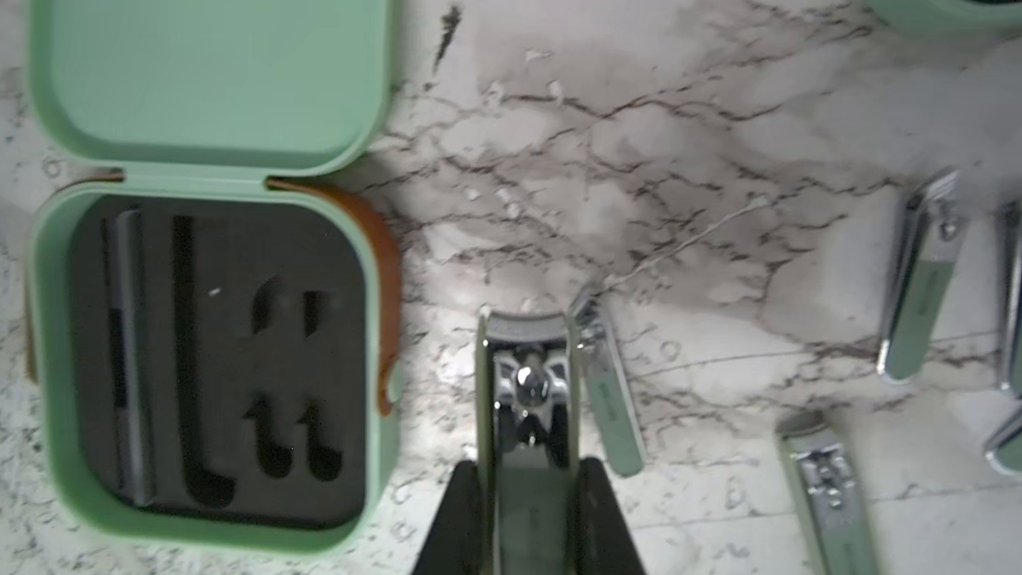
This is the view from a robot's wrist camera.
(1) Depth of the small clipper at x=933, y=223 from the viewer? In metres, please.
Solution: Approximately 0.133 metres
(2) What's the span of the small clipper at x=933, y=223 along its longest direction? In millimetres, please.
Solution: Approximately 61 millimetres
